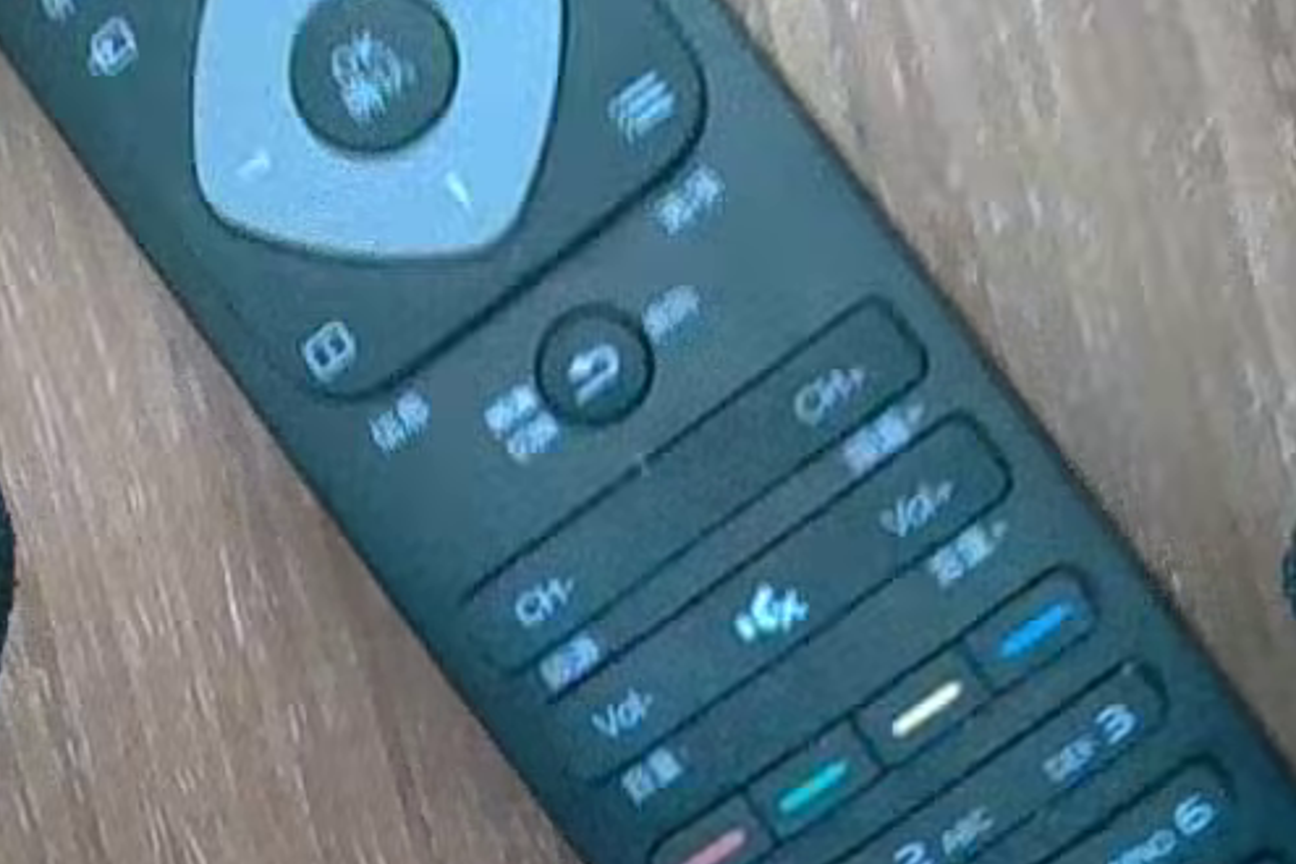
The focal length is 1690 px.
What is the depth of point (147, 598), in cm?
16.7
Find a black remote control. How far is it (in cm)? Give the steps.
Position in the image: (771, 587)
Opposite edges: (401, 607), (898, 245)
Apparent size = √((898 - 401)² + (607 - 245)²) = 615 px
Actual size ≈ 5.0 cm
Distance = focal length · actual size / apparent size = 1690 · 5.0 / 615 = 13.7 cm
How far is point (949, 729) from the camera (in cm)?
13.4
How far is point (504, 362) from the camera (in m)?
0.138
